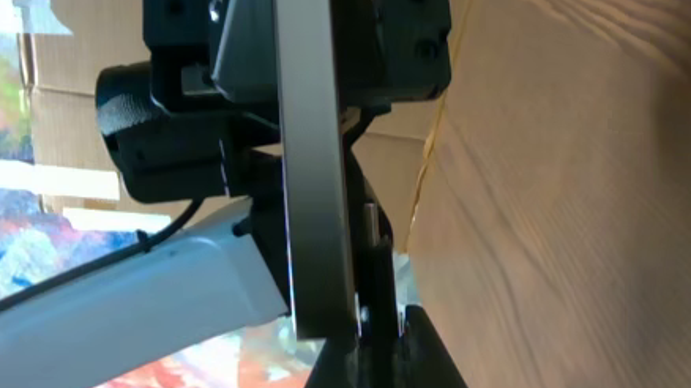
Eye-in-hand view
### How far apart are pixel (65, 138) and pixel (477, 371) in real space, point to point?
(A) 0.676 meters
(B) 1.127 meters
(A) 0.676 meters

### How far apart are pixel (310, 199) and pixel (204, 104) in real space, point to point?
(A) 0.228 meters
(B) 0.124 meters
(B) 0.124 meters

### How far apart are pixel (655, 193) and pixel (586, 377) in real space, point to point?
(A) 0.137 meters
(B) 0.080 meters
(A) 0.137 meters

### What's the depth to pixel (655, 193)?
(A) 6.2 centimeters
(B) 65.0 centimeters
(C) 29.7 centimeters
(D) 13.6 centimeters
(C) 29.7 centimeters

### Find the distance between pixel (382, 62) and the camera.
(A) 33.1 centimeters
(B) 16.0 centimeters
(B) 16.0 centimeters

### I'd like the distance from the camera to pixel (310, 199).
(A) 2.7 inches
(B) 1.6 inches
(A) 2.7 inches

